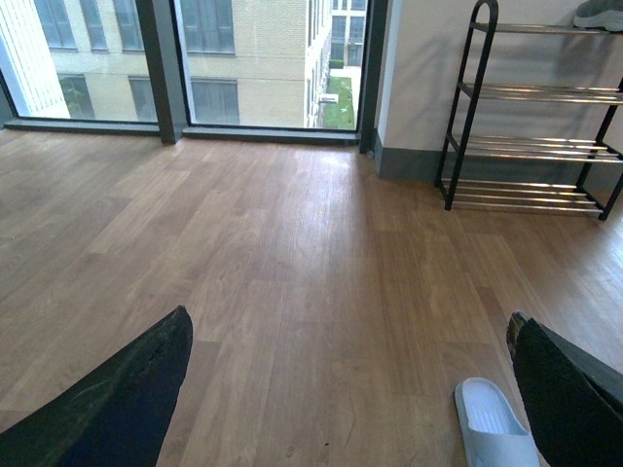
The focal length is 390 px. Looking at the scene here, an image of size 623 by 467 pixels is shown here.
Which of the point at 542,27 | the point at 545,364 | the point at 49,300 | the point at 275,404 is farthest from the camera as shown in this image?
the point at 542,27

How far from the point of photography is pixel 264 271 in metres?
0.92

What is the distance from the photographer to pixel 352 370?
68.9 cm

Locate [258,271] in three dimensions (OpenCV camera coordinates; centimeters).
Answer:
(-12.5, 7.8, 92.3)

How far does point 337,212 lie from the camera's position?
46.28 inches

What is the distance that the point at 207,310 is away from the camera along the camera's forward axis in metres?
0.81

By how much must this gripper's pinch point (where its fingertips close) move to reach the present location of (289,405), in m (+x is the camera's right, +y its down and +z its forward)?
(-0.044, 0.250, 0.530)

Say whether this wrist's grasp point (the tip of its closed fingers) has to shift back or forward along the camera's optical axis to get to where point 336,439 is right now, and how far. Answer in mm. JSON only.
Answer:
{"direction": "forward", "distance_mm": 485}

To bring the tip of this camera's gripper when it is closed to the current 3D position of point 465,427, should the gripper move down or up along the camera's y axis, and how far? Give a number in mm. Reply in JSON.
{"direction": "down", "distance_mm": 267}

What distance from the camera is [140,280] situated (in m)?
0.89

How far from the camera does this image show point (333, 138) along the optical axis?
1706 millimetres

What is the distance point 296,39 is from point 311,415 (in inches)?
57.47

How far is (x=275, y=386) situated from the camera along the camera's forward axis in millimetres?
660

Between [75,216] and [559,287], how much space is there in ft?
4.26

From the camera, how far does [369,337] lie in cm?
75.5

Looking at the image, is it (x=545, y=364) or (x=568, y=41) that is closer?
(x=545, y=364)

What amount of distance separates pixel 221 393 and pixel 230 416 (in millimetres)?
47

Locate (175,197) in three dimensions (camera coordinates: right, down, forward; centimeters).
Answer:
(-43.4, -13.5, 124.4)

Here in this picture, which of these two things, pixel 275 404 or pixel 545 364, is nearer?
pixel 545 364

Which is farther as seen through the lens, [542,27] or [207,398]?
[542,27]

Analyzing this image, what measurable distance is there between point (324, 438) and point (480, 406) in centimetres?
25.0

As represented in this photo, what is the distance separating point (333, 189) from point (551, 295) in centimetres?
70.9

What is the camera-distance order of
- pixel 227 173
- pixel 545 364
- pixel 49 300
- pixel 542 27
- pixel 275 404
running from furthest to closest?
pixel 227 173, pixel 542 27, pixel 49 300, pixel 275 404, pixel 545 364

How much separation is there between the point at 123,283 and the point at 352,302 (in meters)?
0.52

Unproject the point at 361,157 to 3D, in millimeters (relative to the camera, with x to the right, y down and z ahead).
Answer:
(203, -330, 1566)

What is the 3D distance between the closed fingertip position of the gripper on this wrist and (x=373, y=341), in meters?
0.68

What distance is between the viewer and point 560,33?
41.55 inches
